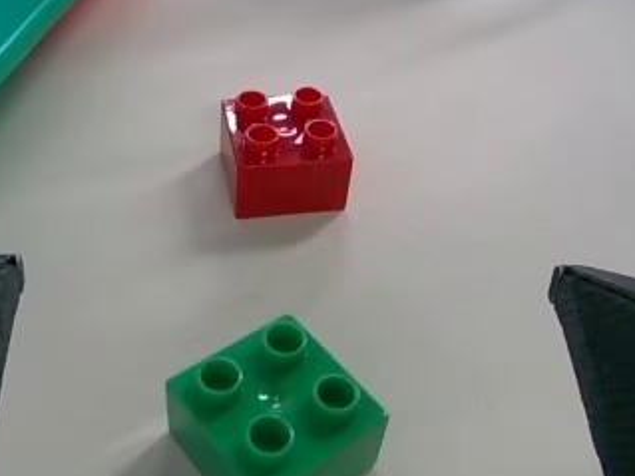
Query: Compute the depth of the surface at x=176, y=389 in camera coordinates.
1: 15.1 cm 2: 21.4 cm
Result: 1
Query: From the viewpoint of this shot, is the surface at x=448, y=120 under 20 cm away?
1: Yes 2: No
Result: 2
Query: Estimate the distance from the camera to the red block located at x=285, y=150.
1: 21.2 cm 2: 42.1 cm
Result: 1
